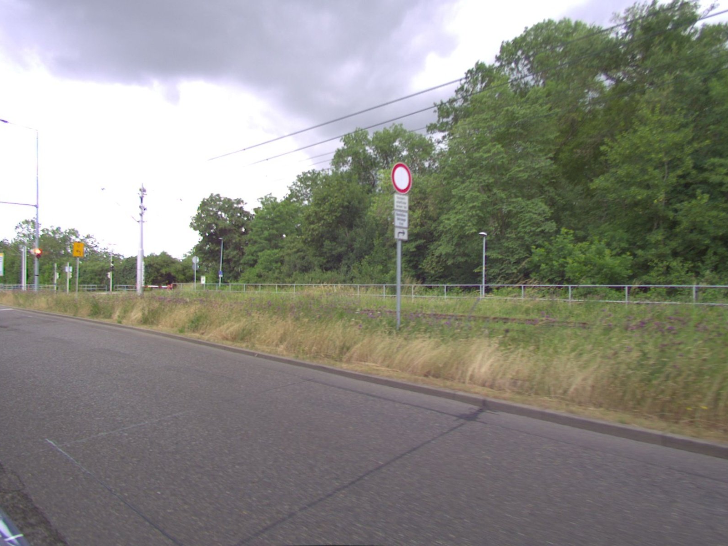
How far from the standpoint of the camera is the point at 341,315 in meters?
10.0

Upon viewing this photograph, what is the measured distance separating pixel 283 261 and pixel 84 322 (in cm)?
3143

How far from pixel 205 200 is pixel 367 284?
25.6 m

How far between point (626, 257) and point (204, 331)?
21.6 meters

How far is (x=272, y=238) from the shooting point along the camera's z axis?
47693 mm

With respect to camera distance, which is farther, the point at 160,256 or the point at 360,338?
the point at 160,256

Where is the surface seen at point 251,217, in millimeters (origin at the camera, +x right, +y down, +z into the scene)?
(-13126, -6341, 52231)

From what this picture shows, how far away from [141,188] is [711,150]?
3314cm

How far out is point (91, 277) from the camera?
6242 cm

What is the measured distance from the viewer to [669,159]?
21.6 metres

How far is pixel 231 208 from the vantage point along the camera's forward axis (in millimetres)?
48902

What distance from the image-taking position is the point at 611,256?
22.3 metres

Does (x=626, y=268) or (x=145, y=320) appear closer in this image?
(x=145, y=320)

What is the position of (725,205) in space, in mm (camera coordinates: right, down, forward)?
(15542, -2821, 20554)

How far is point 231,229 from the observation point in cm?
4991

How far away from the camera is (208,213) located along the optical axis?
4779 centimetres

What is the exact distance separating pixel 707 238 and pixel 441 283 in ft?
47.0

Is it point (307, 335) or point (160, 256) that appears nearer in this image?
point (307, 335)

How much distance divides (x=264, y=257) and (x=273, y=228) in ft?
14.0

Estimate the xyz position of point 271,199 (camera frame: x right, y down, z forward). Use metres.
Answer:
(-10.94, -8.42, 52.72)

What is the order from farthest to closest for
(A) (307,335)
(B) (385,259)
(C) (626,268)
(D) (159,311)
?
(B) (385,259) > (C) (626,268) > (D) (159,311) > (A) (307,335)

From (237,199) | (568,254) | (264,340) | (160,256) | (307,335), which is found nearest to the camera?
(307,335)

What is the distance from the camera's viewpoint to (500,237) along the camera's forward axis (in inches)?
1130
